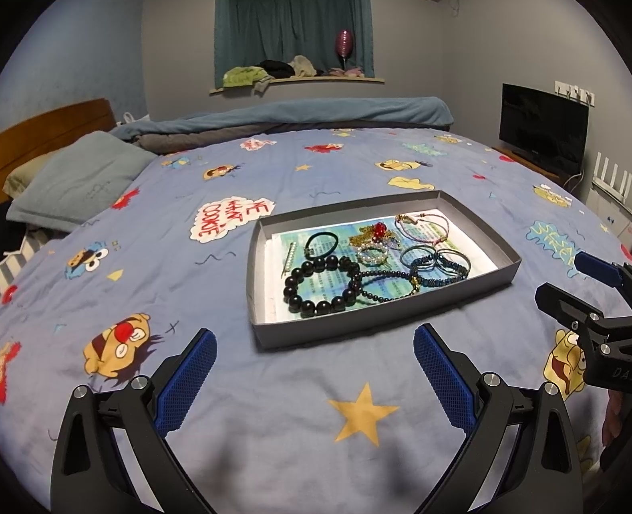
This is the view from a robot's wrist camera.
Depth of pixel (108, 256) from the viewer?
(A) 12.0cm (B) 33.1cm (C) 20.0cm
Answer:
B
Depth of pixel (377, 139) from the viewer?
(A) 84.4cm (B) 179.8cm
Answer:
A
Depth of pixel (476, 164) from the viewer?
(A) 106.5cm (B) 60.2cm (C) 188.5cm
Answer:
B
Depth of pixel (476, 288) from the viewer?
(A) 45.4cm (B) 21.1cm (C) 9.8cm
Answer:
B
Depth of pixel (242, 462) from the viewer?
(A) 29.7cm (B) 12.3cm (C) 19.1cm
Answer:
B
